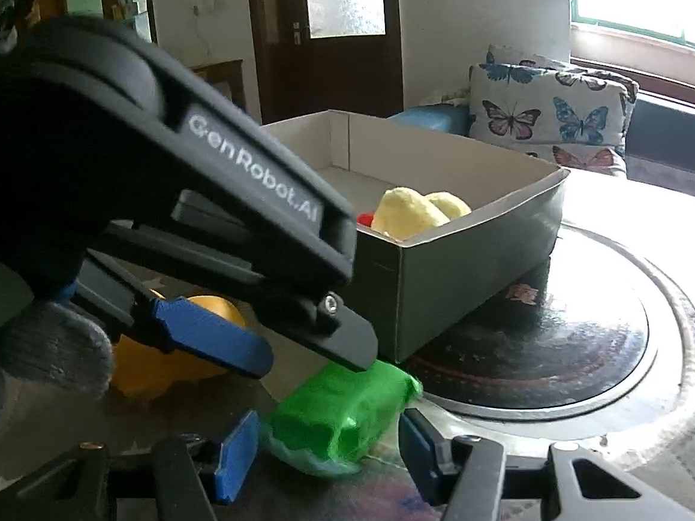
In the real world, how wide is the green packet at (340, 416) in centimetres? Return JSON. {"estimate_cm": 3.8}
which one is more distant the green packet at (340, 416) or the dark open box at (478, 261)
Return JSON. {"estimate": "dark open box"}
